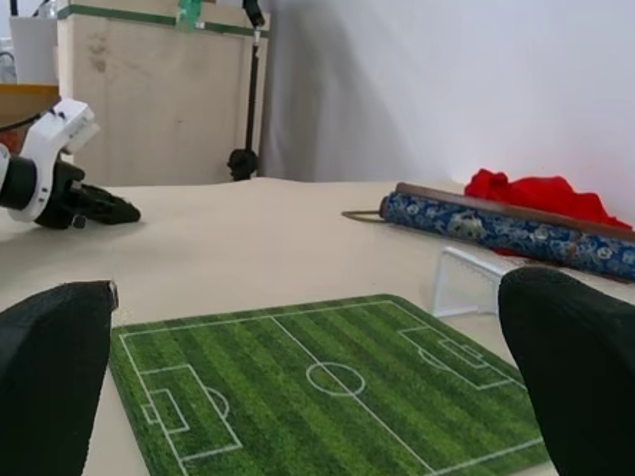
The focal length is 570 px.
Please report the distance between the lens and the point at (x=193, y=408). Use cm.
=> approx. 27.7 cm
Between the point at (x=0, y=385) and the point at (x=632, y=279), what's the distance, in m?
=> approx. 0.614 m
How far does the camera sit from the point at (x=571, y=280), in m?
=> approx. 0.088 m
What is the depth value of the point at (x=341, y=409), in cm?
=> approx. 29.1 cm
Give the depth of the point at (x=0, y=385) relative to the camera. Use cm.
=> approx. 6.2 cm
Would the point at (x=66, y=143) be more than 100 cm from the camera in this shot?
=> no
